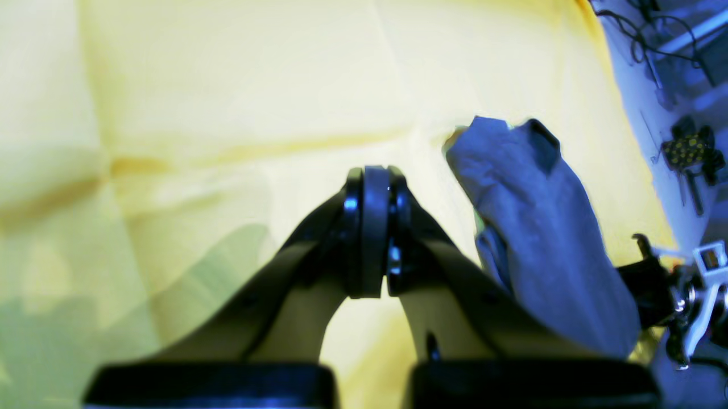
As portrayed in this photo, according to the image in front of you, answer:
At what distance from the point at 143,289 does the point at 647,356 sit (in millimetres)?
577

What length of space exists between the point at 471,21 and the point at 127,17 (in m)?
0.34

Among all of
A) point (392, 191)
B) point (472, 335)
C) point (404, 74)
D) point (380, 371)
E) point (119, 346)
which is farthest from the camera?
point (404, 74)

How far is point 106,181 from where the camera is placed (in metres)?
0.16

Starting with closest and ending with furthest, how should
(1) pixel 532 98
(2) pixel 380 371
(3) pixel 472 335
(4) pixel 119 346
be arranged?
(3) pixel 472 335 < (4) pixel 119 346 < (2) pixel 380 371 < (1) pixel 532 98

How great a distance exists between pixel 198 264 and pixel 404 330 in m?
0.14

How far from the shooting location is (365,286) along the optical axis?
103 mm

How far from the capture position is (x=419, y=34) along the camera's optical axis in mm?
307

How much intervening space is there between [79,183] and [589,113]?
0.59 metres

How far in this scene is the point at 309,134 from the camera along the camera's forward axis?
0.720ft

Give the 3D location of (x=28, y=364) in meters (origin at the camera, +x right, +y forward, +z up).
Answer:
(-0.145, 0.127, -0.066)

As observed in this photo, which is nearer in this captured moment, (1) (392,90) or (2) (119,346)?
(2) (119,346)

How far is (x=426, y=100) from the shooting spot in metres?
0.29

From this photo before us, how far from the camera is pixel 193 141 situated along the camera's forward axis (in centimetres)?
18.1

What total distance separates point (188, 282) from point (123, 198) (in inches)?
2.14

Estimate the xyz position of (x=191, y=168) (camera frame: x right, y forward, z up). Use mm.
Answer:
(-103, 177, 23)

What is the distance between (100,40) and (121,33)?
1.2 centimetres

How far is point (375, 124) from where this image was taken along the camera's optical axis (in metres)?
0.25

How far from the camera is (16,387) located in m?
0.12

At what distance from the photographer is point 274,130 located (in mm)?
208

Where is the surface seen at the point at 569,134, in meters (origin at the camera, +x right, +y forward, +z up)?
(0.273, 0.422, 0.100)

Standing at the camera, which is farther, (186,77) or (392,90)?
(392,90)
